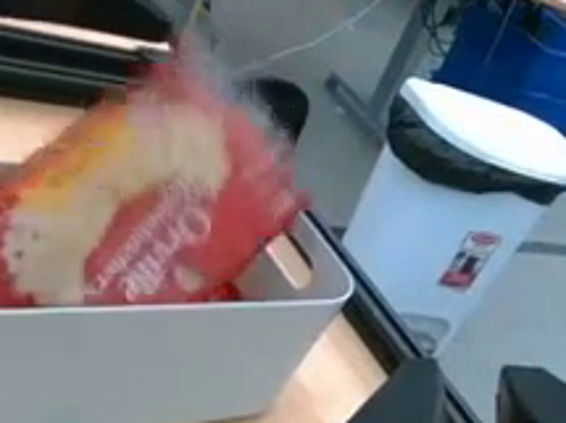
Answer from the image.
Estimate the distance between the camera and the point at (277,379). Report lengths in cm. Format: JSON
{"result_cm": 40.4}
How far away from the viewer does the point at (196,177) sit (cm)? Format: JSON
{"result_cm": 39.7}
Depth to the point at (472,224), please. Report lengths in cm. Format: JSON
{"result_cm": 176.4}
